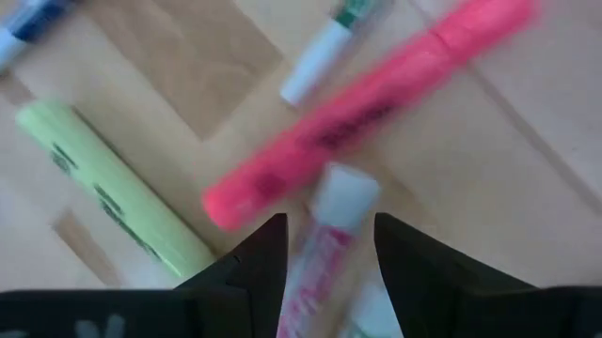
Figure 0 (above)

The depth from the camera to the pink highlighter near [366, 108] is 0.093 m.
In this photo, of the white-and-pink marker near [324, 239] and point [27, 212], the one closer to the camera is the white-and-pink marker near [324, 239].
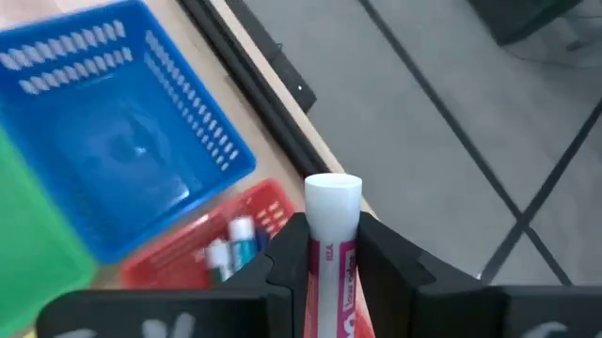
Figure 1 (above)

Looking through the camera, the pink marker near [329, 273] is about 0.094 m away.
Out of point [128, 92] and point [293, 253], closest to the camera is point [293, 253].
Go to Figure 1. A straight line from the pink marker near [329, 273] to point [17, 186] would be 0.231 m long.
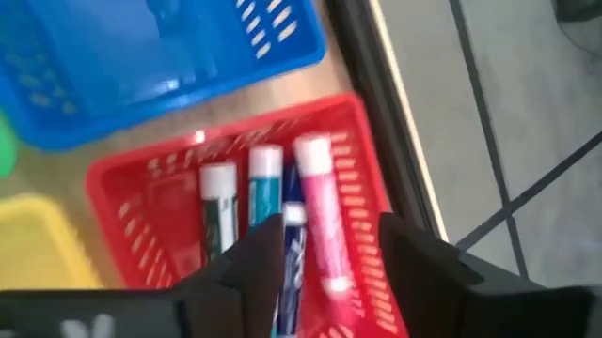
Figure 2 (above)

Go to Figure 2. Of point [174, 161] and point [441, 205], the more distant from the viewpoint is point [441, 205].
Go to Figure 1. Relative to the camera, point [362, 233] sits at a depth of 0.091 m.
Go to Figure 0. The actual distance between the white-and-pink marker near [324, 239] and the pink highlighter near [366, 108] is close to 0.045 m.
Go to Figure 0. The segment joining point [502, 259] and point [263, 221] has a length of 0.089 m.
